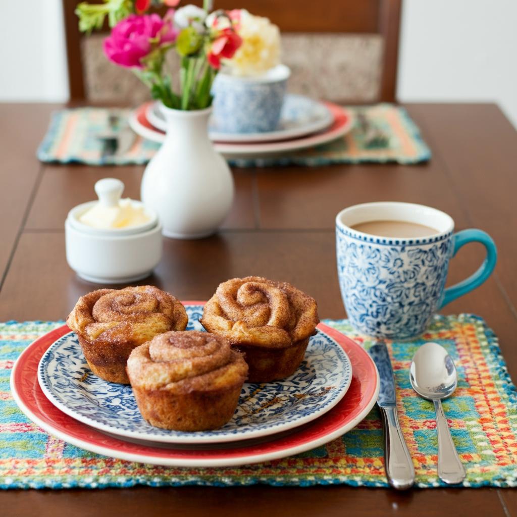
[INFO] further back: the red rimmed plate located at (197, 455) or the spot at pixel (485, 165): The spot at pixel (485, 165).
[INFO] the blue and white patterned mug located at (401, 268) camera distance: 98.8 cm.
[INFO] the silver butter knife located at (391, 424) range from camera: 86.0 cm.
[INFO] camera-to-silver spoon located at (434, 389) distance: 91.5 cm.
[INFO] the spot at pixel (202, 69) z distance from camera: 119.5 cm.
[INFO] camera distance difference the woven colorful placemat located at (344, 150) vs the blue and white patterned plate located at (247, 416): 64.8 cm.
